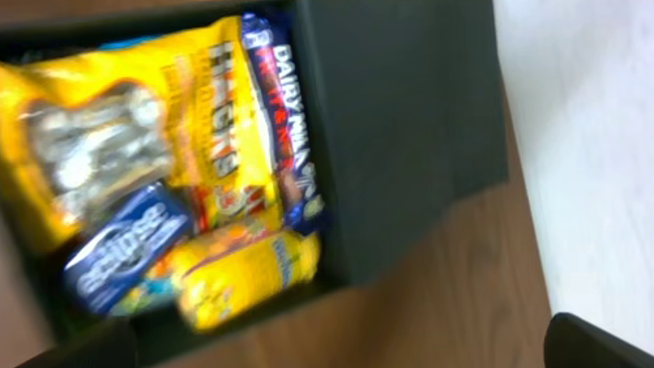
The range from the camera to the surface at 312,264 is 29.8 cm.
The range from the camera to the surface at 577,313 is 50.0 cm.
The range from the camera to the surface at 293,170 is 27.4 cm.
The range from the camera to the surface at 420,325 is 43.5 cm.
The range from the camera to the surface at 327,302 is 38.3 cm.
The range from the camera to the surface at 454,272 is 44.5 cm.
